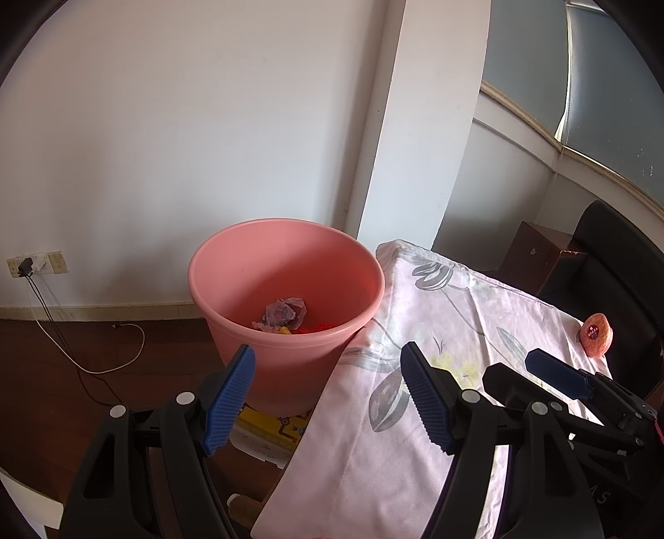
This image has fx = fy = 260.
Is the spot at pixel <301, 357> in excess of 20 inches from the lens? no
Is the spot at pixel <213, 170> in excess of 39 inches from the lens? no
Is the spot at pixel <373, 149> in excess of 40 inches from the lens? no
